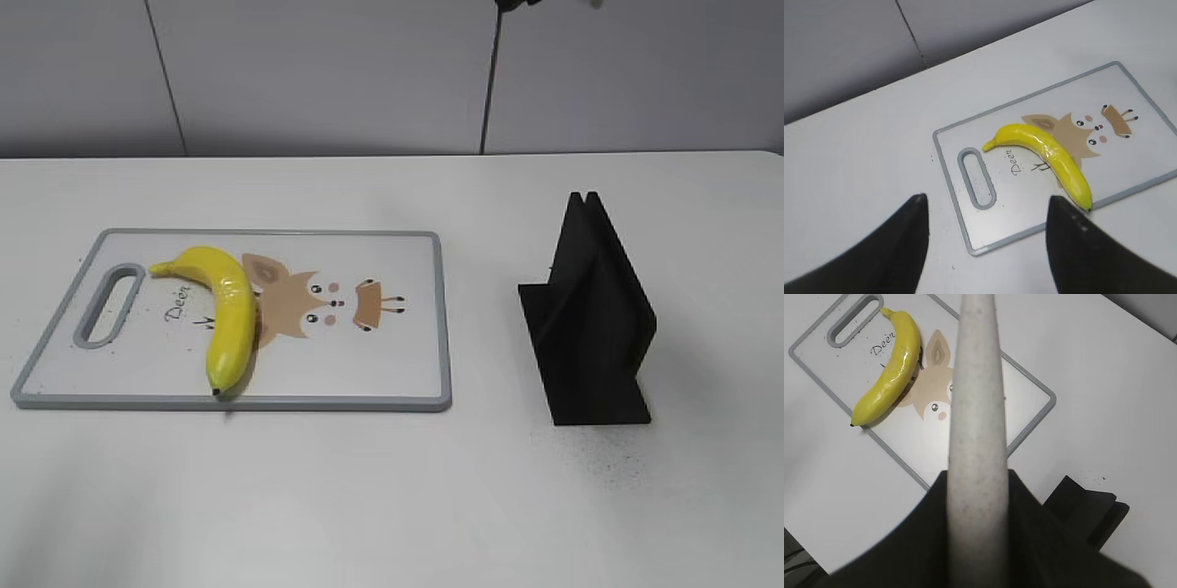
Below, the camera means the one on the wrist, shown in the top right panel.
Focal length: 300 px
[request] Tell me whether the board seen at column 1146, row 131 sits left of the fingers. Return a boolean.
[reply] false
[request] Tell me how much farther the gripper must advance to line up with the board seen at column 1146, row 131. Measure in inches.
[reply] 13.8in
